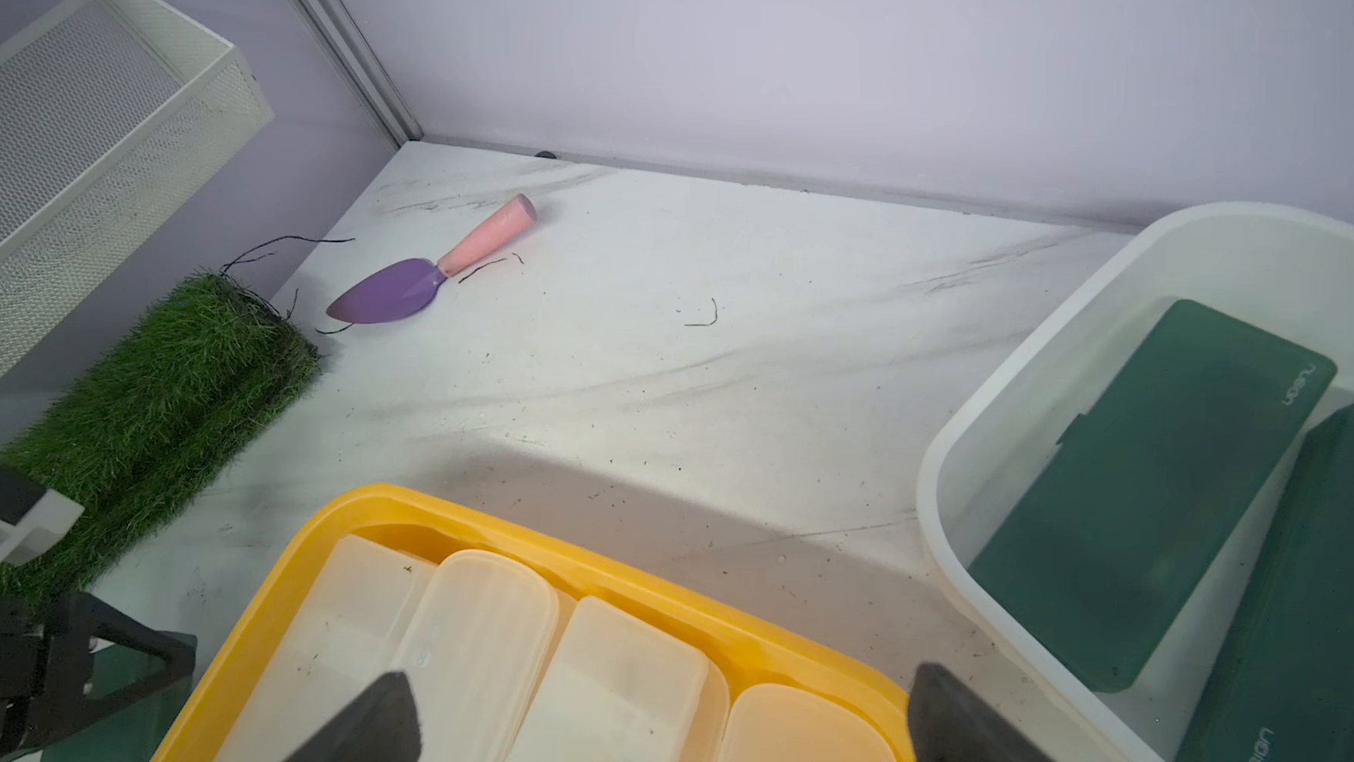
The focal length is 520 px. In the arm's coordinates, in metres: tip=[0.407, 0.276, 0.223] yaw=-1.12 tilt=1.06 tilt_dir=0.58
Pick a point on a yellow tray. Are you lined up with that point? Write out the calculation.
Yellow tray: at (396, 517)
Going straight down, the gripper lands at: (739, 740)
Error right in the picture ≈ -0.186 m
Error up in the picture ≈ 0.102 m
Picture right, in the arm's axes = (cos(yaw), sin(yaw)) = (cos(-1.12), sin(-1.12)) = (0.436, -0.900)
Picture up, in the arm's axes = (-sin(yaw), cos(yaw)) = (0.900, 0.436)
Move = error right × picture right + error up × picture up = -0.186 × (0.436, -0.900) + 0.102 × (0.900, 0.436) = (0.011, 0.212) m
New position = tip + move = (0.407, 0.276) + (0.011, 0.212) = (0.418, 0.488) m
Distance to move = √(0.011² + 0.212²) = 0.212 m
Lined up (within 0.02 m)? 0.212 ≥ 0.02, so no
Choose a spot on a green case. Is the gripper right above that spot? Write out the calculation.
Green case: at (1099, 555)
Going straight down, the gripper lands at: (739, 740)
Error right in the picture ≈ 0.171 m
Error up in the picture ≈ 0.067 m
Picture right, in the arm's axes = (cos(yaw), sin(yaw)) = (cos(-1.12), sin(-1.12)) = (0.436, -0.900)
Picture up, in the arm's axes = (-sin(yaw), cos(yaw)) = (0.900, 0.436)
Move = error right × picture right + error up × picture up = 0.171 × (0.436, -0.900) + 0.067 × (0.900, 0.436) = (0.135, -0.125) m
New position = tip + move = (0.407, 0.276) + (0.135, -0.125) = (0.542, 0.151) m
Distance to move = √(0.135² + (-0.125)²) = 0.184 m
Lined up (within 0.02 m)? 0.184 ≥ 0.02, so no
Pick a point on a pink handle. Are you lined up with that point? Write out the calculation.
Pink handle: at (513, 217)
Going straight down, the gripper lands at: (739, 740)
Error right in the picture ≈ -0.165 m
Error up in the picture ≈ 0.366 m
Picture right, in the arm's axes = (cos(yaw), sin(yaw)) = (cos(-1.12), sin(-1.12)) = (0.436, -0.900)
Picture up, in the arm's axes = (-sin(yaw), cos(yaw)) = (0.900, 0.436)
Move = error right × picture right + error up × picture up = -0.165 × (0.436, -0.900) + 0.366 × (0.900, 0.436) = (0.257, 0.308) m
New position = tip + move = (0.407, 0.276) + (0.257, 0.308) = (0.664, 0.584) m
Distance to move = √(0.257² + 0.308²) = 0.401 m
Lined up (within 0.02 m)? 0.401 ≥ 0.02, so no
